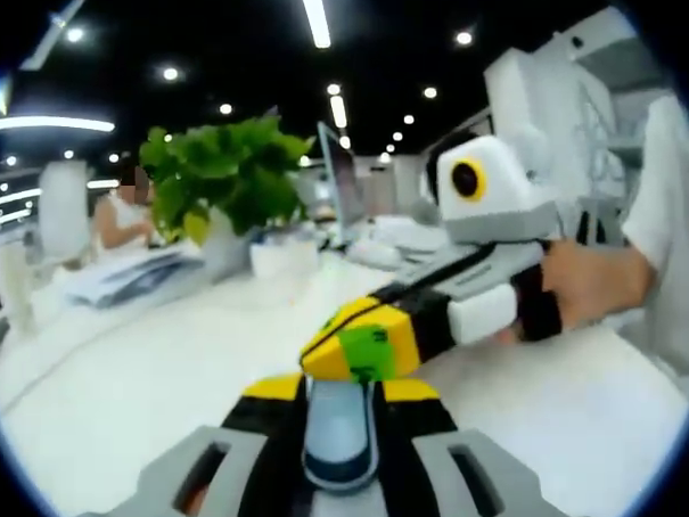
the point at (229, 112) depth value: 345.3 centimeters
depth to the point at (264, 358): 15.4 centimeters
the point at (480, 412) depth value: 9.2 centimeters
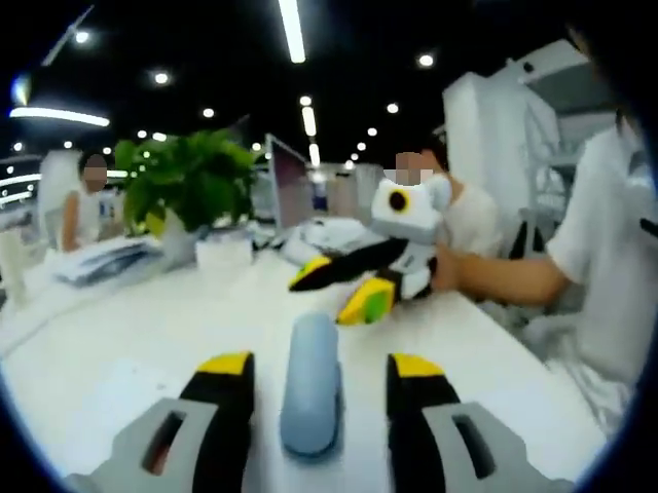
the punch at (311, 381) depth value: 6.7 centimeters
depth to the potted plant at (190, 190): 28.5 centimeters
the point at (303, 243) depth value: 37.9 centimeters
